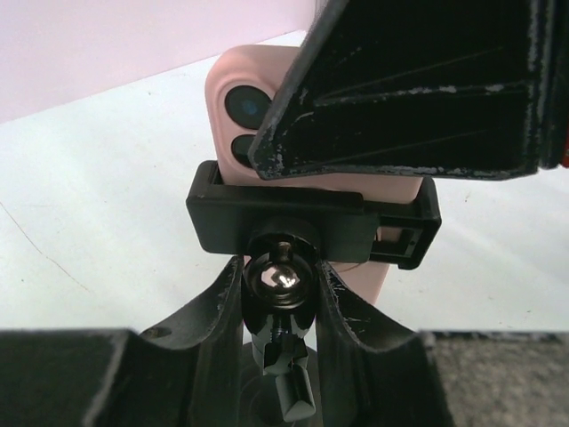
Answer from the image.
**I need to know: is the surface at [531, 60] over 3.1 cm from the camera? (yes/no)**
yes

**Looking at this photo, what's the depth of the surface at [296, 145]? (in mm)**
roughly 111 mm

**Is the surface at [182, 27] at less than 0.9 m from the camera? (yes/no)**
yes

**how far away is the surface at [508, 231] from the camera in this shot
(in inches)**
roughly 15 in

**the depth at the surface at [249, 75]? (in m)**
roughly 0.11 m

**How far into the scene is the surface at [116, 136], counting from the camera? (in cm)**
roughly 48 cm

